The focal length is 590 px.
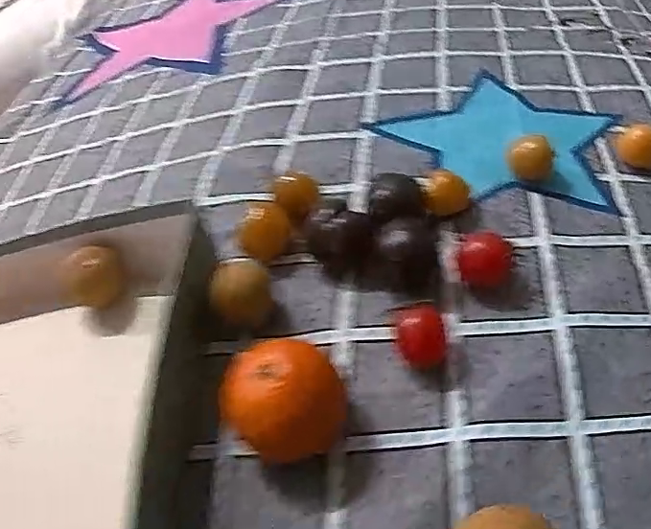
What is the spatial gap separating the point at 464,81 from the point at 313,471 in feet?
0.780

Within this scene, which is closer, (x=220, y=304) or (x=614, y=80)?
(x=220, y=304)

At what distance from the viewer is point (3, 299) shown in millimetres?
269

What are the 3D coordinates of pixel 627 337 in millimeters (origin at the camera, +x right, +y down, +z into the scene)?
(106, 24, 188)

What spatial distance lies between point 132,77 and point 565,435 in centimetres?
39.3

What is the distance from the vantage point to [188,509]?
17.7cm

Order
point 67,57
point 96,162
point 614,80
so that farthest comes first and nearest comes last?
point 67,57, point 96,162, point 614,80

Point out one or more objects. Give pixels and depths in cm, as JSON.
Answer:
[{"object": "white rectangular tray", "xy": [1, 473], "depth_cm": 20.2}, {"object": "tray wall", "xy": [170, 417], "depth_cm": 17.6}]

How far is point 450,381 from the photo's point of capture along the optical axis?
0.626 feet

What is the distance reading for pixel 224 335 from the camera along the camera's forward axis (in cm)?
22.5

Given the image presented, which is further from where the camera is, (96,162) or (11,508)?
(96,162)

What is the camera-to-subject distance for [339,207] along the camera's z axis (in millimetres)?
231

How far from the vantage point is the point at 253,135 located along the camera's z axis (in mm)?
319

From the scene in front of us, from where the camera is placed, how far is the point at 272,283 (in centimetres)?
24.0

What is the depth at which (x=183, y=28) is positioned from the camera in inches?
18.56

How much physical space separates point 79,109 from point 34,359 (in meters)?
0.235

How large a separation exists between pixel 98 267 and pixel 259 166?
9.6 cm

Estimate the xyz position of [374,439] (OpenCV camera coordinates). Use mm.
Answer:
(15, 55, 182)
